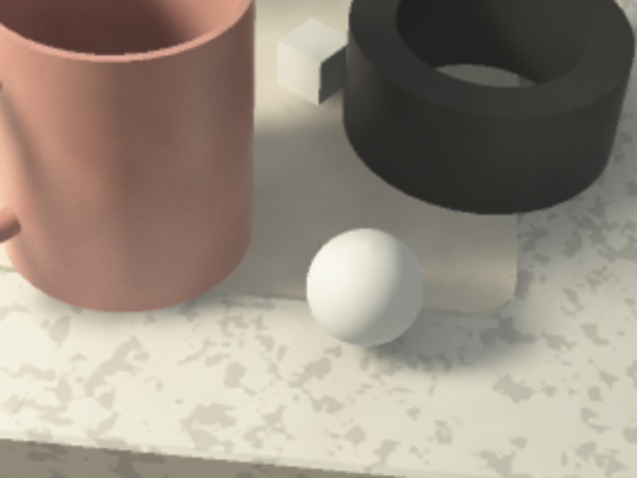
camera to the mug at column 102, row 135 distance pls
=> About 464 millimeters.
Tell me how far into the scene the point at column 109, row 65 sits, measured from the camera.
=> About 445 millimeters.
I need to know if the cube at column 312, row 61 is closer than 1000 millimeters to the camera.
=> Yes.
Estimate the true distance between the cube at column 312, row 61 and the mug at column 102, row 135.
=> About 148 millimeters.
